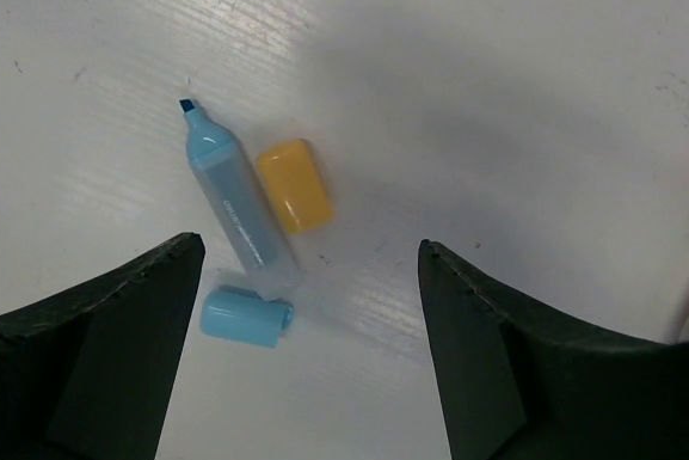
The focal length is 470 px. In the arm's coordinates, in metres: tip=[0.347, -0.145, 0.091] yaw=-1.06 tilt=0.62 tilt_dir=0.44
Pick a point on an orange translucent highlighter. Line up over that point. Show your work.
Orange translucent highlighter: at (297, 197)
Where the gripper would land: (306, 195)
Error right in the image ≈ -0.004 m
Error up in the image ≈ -0.001 m
Image right, in the arm's axes = (cos(yaw), sin(yaw)) = (cos(-1.06), sin(-1.06)) = (0.489, -0.872)
Image up, in the arm's axes = (-sin(yaw), cos(yaw)) = (0.872, 0.489)
Move = error right × image right + error up × image up = -0.004 × (0.489, -0.872) + (-0.001) × (0.872, 0.489) = (-0.003, 0.003) m
Target = tip + move = (0.347, -0.145) + (-0.003, 0.003) = (0.344, -0.142) m
Distance to move = √((-0.003)² + 0.003²) = 0.004 m
Already lined up (within 0.02 m)? 0.004 < 0.02, so yes
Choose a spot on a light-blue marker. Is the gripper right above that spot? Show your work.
Light-blue marker: at (221, 167)
Where the gripper would land: (306, 195)
Error right in the image ≈ -0.038 m
Error up in the image ≈ 0.011 m
Image right, in the arm's axes = (cos(yaw), sin(yaw)) = (cos(-1.06), sin(-1.06)) = (0.489, -0.872)
Image up, in the arm's axes = (-sin(yaw), cos(yaw)) = (0.872, 0.489)
Move = error right × image right + error up × image up = -0.038 × (0.489, -0.872) + 0.011 × (0.872, 0.489) = (-0.009, 0.039) m
Target = tip + move = (0.347, -0.145) + (-0.009, 0.039) = (0.338, -0.106) m
Distance to move = √((-0.009)² + 0.039²) = 0.040 m
Lined up (within 0.02 m)? 0.040 ≥ 0.02, so no
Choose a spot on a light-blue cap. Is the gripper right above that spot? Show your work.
Light-blue cap: at (234, 313)
Where the gripper would land: (306, 195)
Error right in the image ≈ -0.036 m
Error up in the image ≈ -0.060 m
Image right, in the arm's axes = (cos(yaw), sin(yaw)) = (cos(-1.06), sin(-1.06)) = (0.489, -0.872)
Image up, in the arm's axes = (-sin(yaw), cos(yaw)) = (0.872, 0.489)
Move = error right × image right + error up × image up = -0.036 × (0.489, -0.872) + (-0.060) × (0.872, 0.489) = (-0.070, 0.002) m
Target = tip + move = (0.347, -0.145) + (-0.070, 0.002) = (0.277, -0.143) m
Distance to move = √((-0.070)² + 0.002²) = 0.070 m
Lined up (within 0.02 m)? 0.070 ≥ 0.02, so no
